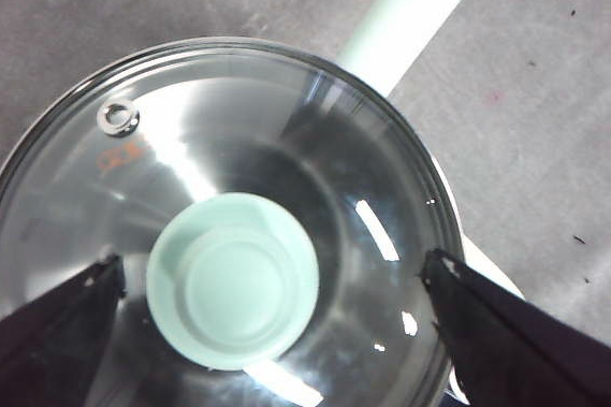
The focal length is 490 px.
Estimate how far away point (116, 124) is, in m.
0.159
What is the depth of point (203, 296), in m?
0.115
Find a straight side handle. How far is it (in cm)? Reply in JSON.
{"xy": [402, 20], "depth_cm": 20.2}
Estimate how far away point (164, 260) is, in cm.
13.6
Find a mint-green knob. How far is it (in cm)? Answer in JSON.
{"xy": [233, 281], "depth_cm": 11.6}
